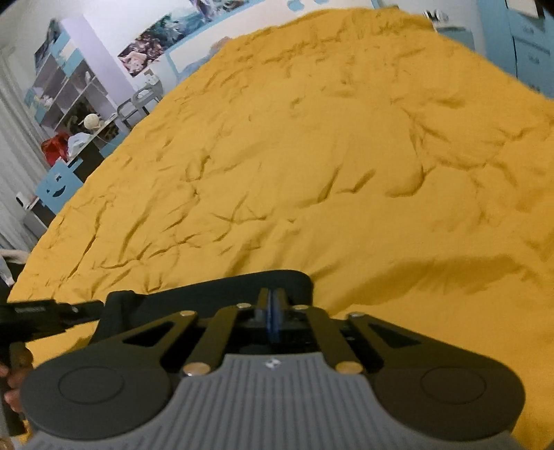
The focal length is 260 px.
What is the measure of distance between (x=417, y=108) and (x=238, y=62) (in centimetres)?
110.4

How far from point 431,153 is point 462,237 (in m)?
0.119

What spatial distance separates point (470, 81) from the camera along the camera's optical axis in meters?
0.309

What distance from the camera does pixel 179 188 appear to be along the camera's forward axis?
1.477 ft

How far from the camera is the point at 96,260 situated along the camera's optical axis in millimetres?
433

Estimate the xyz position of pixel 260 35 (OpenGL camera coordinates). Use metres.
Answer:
(-0.074, 1.042, -1.102)

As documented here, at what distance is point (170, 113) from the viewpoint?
3.361 feet

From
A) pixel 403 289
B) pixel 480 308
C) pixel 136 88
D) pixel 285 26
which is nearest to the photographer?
pixel 480 308

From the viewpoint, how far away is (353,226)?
21.4 centimetres

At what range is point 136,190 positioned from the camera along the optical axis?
22.73 inches

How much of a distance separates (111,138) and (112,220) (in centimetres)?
172.9

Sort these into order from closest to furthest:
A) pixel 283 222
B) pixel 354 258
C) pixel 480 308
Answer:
pixel 480 308 → pixel 354 258 → pixel 283 222

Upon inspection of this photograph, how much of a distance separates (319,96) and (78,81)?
2.346m

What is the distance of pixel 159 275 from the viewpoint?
29.6cm

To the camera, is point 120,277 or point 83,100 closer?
point 120,277

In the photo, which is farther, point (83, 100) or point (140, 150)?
point (83, 100)

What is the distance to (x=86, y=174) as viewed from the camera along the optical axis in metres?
1.778

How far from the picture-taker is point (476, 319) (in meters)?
0.112

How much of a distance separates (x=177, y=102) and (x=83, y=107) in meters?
1.810

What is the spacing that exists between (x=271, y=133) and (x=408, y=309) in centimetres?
37.1

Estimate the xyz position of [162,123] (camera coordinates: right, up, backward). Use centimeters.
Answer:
(-48.1, 46.0, -98.0)

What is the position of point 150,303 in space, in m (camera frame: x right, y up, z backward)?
(-0.110, -0.065, -0.205)

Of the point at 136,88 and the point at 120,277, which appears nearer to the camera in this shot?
the point at 120,277
